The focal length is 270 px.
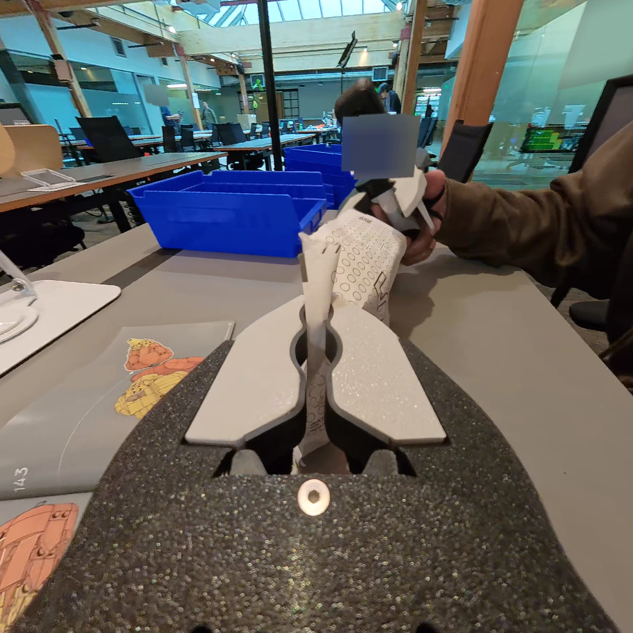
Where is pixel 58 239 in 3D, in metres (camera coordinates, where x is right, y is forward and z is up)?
(-1.689, 1.739, 0.504)

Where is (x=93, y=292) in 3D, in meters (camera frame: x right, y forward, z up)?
(-0.309, 0.368, 0.033)

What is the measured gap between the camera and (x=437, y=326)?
299 mm

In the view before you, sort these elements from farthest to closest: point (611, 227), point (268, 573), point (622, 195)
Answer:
1. point (611, 227)
2. point (622, 195)
3. point (268, 573)

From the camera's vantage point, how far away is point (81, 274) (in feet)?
1.385

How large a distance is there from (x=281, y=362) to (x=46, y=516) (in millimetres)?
166

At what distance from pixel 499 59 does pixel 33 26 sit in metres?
8.214

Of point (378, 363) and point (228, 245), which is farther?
point (228, 245)

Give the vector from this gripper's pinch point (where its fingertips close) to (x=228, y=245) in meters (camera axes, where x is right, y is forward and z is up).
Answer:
(-0.153, 0.321, 0.115)

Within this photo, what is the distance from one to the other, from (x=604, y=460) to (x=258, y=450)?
0.807 feet

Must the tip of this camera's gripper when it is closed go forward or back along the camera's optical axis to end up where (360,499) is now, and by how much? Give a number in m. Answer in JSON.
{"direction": "back", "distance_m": 0.095}

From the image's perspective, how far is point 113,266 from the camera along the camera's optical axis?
0.441 metres

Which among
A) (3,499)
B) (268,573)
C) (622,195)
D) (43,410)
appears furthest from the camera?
(622,195)

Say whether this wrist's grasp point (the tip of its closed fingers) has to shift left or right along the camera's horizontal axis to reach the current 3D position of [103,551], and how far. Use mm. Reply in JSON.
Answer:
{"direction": "left", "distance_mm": 36}

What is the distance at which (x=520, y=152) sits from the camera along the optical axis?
387.4 centimetres

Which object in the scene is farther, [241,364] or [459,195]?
[459,195]

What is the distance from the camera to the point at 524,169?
391.3 cm

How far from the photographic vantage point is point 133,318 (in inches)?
12.75

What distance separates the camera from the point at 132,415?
18.3 cm

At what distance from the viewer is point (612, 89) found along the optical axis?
641 mm

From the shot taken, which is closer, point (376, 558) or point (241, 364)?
point (376, 558)

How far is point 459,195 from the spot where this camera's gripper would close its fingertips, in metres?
0.308

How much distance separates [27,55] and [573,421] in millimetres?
8855

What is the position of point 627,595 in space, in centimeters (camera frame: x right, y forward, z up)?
(15.1, 12.9, -13.6)

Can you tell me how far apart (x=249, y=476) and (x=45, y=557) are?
157 mm

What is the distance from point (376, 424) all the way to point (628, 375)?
352mm

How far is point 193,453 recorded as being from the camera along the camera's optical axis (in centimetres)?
6.1
